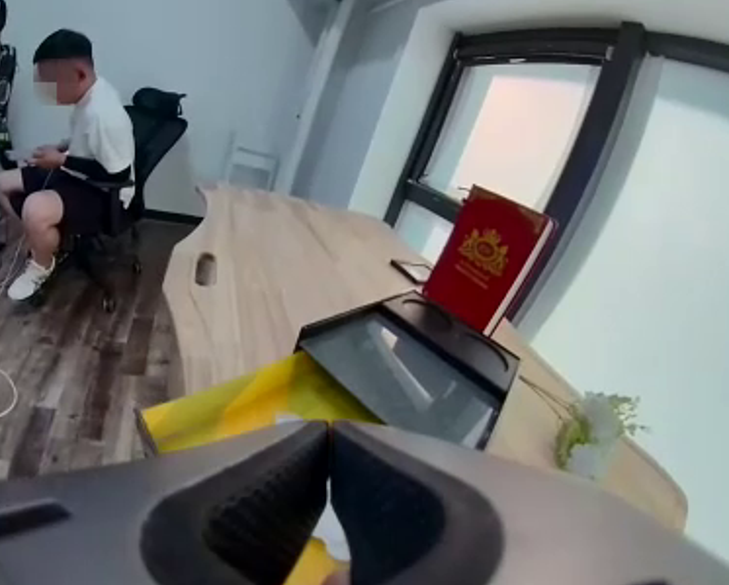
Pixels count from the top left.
[request] Distance of the yellow box at (231, 398) from the lens?
[reply] 24.2 centimeters
[request] From where this photo was taken, how far away is the spot at (509, 147)?
[reply] 114.3 centimeters
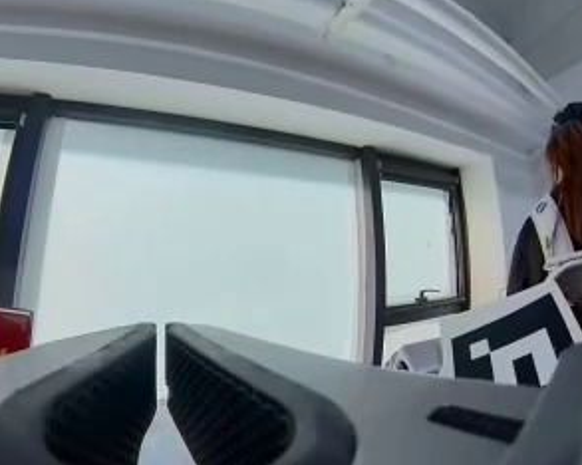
[request] Distance of the spot at (291, 193) from the lens?
[reply] 148.2 centimeters
[request] From where this photo was taken, how far away is the spot at (436, 227)?
[reply] 203.8 centimeters
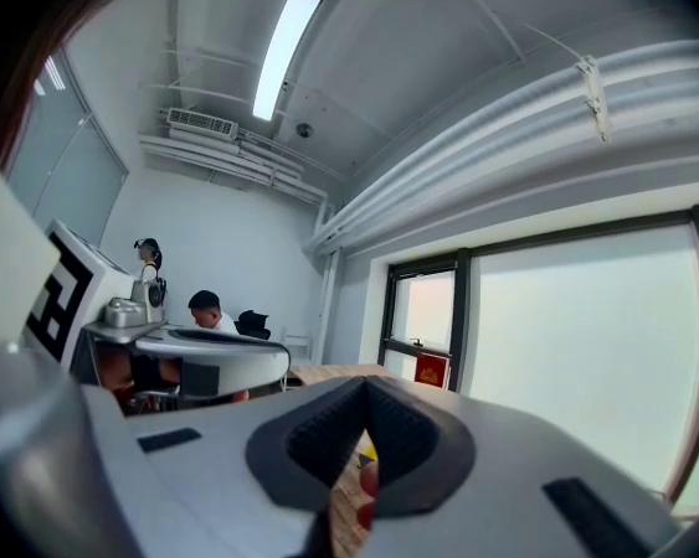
[request] Distance of the spot at (394, 303) from the lens?
[reply] 204.0 centimeters
[request] From where this photo was taken, how far away is the spot at (422, 212)?
[reply] 140.6 centimeters
